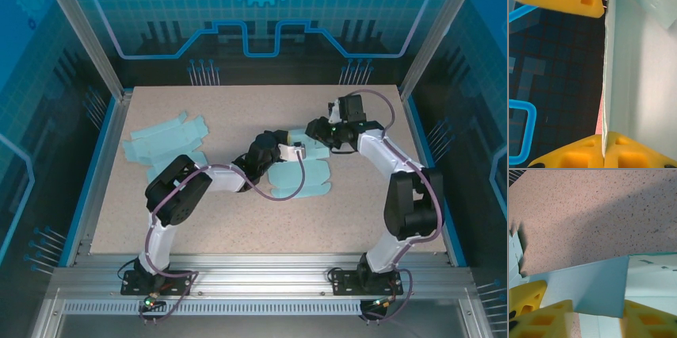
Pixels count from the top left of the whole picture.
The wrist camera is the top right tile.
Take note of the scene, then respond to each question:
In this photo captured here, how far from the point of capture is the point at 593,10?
7.0 cm

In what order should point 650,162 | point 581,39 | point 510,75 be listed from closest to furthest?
point 650,162 < point 510,75 < point 581,39

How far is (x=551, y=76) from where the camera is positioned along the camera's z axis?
0.427m

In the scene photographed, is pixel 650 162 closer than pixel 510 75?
Yes

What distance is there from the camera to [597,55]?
457 millimetres

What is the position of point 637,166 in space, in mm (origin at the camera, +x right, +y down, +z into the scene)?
(17, 32, 72)

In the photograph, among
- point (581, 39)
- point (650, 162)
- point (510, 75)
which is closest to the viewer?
point (650, 162)

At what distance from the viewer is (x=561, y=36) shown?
1.416ft

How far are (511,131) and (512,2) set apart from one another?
0.899ft

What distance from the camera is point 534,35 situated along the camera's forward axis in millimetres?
415

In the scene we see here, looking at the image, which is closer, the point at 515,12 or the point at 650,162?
the point at 650,162

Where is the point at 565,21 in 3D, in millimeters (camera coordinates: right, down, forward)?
(-63, -145, 434)

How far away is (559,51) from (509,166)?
0.267 metres

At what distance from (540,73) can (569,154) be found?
14.44 inches

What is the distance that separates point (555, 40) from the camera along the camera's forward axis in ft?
1.405

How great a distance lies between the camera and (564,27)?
43.3 cm

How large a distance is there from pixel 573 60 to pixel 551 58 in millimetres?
49

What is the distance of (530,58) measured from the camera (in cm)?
41.4

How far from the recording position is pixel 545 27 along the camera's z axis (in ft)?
1.383

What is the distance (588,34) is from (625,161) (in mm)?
407

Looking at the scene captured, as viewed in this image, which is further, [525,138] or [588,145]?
[525,138]

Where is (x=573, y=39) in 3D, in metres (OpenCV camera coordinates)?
(-0.045, -0.104, 0.440)

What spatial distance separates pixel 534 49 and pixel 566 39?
0.076 m
